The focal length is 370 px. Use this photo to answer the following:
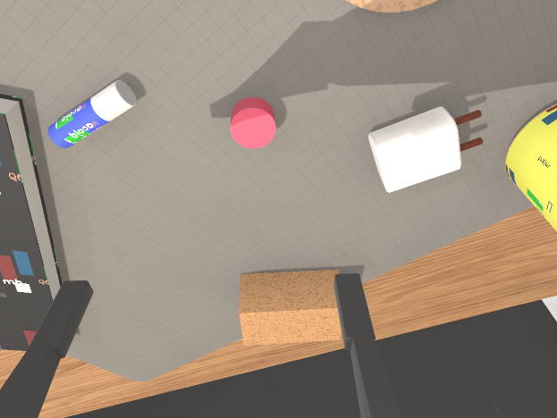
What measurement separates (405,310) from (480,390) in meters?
0.269

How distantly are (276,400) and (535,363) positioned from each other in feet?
1.273

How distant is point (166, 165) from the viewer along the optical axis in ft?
0.752

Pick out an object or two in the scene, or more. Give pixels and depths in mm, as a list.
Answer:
- battery (92, 114): 189 mm
- box (289, 307): 278 mm
- cap (253, 122): 198 mm
- plug (420, 147): 201 mm

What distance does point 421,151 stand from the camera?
20.2 cm

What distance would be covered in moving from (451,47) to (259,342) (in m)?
0.248

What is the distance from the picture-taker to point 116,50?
0.183 meters

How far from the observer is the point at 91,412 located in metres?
0.749

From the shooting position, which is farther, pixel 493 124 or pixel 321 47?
pixel 493 124

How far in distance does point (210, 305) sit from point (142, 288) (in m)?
0.061

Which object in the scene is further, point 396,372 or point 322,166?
point 396,372

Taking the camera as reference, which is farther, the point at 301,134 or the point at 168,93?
the point at 301,134

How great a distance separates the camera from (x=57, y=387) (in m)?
0.427

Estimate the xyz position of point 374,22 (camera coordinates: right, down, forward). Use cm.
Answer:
(4.7, -9.1, 18.0)

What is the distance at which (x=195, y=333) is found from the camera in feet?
1.186

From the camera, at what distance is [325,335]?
0.990 feet

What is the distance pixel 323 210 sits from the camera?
261 mm

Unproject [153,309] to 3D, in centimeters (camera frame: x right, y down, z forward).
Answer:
(-11.3, 9.1, 33.1)
